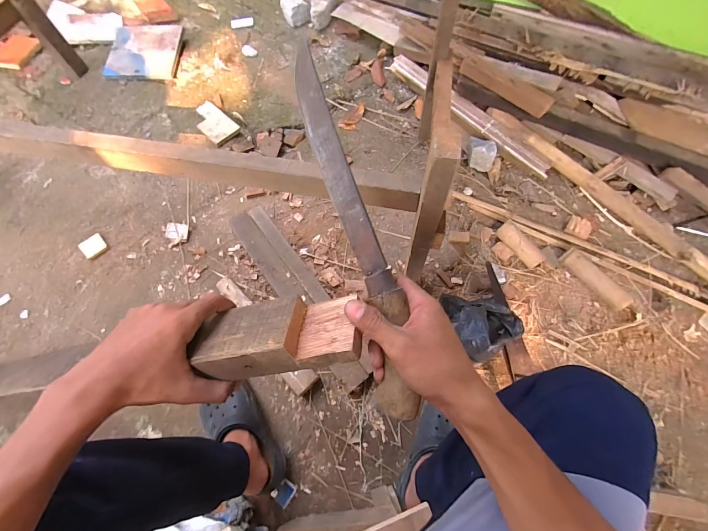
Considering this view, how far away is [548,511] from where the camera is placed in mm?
241

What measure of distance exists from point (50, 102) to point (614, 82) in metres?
1.816

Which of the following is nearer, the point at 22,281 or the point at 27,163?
the point at 22,281

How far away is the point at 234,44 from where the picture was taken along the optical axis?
1256 millimetres

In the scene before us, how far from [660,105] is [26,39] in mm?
2235

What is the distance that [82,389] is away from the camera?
0.256 meters

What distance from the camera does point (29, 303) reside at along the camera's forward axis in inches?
33.33

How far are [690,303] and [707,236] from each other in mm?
207

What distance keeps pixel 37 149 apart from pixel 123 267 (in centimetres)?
32.6

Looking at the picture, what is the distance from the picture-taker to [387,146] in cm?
104.0

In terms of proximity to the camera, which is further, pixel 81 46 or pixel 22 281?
pixel 81 46

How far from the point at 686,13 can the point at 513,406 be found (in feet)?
4.118

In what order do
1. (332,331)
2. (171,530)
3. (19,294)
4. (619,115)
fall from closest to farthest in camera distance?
(332,331), (171,530), (19,294), (619,115)

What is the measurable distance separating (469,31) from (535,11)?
201 millimetres

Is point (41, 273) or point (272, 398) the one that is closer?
point (272, 398)

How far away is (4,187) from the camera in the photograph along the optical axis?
98.9 cm

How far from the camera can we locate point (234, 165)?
629 mm

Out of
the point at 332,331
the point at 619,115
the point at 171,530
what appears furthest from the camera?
the point at 619,115

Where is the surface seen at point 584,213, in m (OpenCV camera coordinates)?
(0.670, -0.152, 0.934)

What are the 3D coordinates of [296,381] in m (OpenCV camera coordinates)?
(-0.129, 0.261, 0.725)

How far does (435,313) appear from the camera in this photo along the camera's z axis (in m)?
0.273

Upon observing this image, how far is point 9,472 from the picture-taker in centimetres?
22.3

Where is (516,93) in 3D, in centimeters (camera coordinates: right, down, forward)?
(45.3, -47.9, 89.5)
